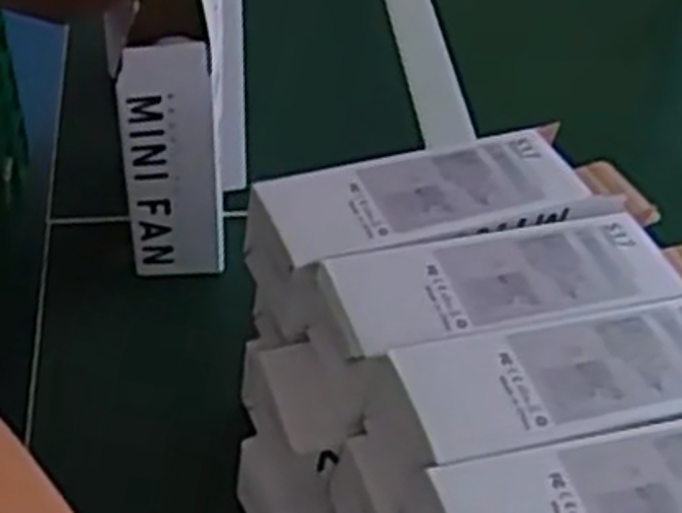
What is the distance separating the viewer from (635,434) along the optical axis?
50.5cm

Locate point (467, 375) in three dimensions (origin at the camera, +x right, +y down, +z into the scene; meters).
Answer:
(0.057, 0.054, 0.521)

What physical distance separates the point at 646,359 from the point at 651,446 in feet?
0.166

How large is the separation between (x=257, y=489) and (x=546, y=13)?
0.965 m

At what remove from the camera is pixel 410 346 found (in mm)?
528

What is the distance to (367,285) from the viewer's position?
55.8cm

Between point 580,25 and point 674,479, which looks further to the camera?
point 580,25

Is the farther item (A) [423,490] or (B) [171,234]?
(B) [171,234]

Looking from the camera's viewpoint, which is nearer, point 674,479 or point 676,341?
point 674,479

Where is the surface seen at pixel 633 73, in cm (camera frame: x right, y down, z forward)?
(36.9, -23.3, 144.8)

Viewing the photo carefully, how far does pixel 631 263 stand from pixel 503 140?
10.7 cm

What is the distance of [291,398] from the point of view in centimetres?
57.9

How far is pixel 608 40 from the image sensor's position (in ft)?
4.726

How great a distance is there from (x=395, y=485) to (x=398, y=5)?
2.564 feet

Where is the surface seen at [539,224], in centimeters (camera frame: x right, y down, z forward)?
(10.4, -1.7, 60.1)

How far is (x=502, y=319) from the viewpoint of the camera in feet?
1.795

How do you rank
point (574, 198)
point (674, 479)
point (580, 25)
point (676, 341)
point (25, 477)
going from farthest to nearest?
point (580, 25), point (574, 198), point (676, 341), point (674, 479), point (25, 477)

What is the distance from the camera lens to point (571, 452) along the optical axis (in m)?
0.495

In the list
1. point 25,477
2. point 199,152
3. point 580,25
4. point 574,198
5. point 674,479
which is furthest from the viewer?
point 580,25

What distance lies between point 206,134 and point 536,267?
0.240m

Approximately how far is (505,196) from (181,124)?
0.701 feet

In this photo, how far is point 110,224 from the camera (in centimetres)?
82.6

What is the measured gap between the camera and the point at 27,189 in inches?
74.95
